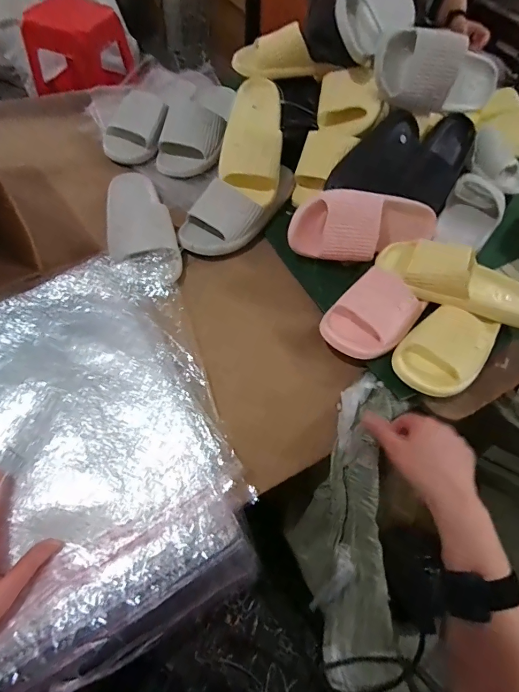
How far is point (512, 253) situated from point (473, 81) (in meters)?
0.339

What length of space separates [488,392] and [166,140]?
0.731 metres

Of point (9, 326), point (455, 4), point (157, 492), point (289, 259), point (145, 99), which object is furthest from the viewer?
point (455, 4)

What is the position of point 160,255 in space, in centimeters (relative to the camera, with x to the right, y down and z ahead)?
(-15.6, -14.2, 58.3)

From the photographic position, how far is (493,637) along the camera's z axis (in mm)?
313

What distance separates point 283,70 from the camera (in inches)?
27.03

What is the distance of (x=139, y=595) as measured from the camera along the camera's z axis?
15.03 inches

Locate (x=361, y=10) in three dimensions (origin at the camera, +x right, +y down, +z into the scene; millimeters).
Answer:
(171, -562, 619)

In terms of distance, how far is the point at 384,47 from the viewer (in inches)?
24.15

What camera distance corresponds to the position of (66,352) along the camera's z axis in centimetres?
50.7

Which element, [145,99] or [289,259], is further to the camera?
[145,99]

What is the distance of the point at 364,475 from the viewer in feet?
1.537

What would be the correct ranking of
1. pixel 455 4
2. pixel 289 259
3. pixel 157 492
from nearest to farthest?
pixel 157 492 → pixel 289 259 → pixel 455 4

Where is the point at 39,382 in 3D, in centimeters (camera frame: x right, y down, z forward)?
(-28.5, 4.7, 47.9)

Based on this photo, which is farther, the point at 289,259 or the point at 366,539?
the point at 289,259

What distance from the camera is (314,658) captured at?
0.485m

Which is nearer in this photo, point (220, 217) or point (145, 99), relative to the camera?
point (220, 217)

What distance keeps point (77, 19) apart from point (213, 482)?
82.44 inches

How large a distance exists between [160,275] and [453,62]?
600mm

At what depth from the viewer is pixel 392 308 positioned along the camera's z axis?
0.547 meters

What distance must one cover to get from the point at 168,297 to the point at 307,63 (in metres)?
0.516

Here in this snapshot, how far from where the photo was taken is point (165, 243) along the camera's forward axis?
2.133 ft

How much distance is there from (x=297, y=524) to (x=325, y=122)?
0.701 meters
